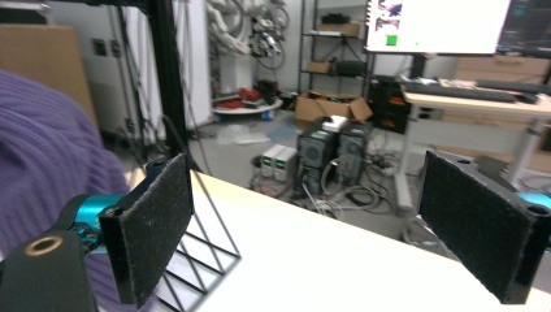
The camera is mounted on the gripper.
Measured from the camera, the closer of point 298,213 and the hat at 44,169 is the hat at 44,169.
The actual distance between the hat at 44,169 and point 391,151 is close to 239.4 centimetres.
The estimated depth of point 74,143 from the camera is 17.2 centimetres.
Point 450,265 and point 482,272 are 35.7 centimetres apart.
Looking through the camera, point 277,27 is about 303.3 centimetres away.
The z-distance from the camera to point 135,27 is 127.4 centimetres.
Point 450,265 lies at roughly 36.6 centimetres from the camera.
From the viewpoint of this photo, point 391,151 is 229.5 centimetres away.
